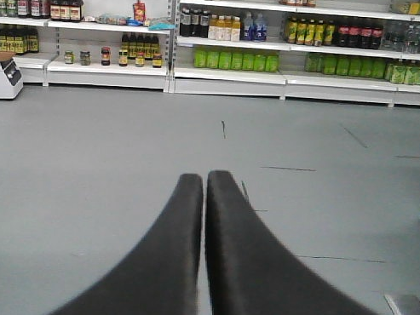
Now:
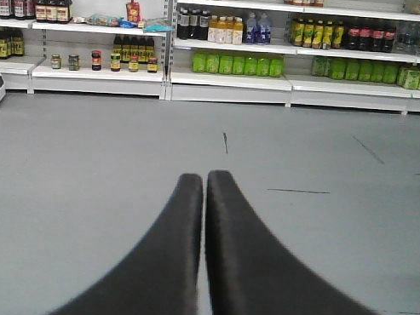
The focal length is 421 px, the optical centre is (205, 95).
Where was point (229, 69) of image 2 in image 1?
[228, 64]
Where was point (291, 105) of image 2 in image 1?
[286, 98]
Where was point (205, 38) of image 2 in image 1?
[206, 36]
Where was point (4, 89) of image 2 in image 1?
[22, 82]
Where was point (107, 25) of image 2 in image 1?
[116, 23]
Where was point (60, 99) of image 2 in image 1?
[72, 91]
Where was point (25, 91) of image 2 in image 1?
[41, 84]
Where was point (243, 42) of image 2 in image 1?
[240, 39]
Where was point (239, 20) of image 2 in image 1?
[237, 19]
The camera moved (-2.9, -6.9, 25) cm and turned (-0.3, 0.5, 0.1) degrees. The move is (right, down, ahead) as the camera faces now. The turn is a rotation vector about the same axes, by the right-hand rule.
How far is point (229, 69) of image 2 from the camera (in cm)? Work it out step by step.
Match in image 1: (228, 64)
Lens distortion: small
Corrected for the turn = (228, 64) rotated by (0.3, -0.5, -0.1) degrees = (224, 62)
Parallax in y = 62 - 69 = -7 px, too small to triangulate
Depth ~ 323.6 cm
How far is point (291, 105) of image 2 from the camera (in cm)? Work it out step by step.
Match in image 1: (286, 98)
Lens distortion: small
Corrected for the turn = (286, 98) rotated by (0.3, -0.5, -0.1) degrees = (282, 96)
Parallax in x = 282 - 291 = -9 px, too small to triangulate
Depth ~ 316.1 cm
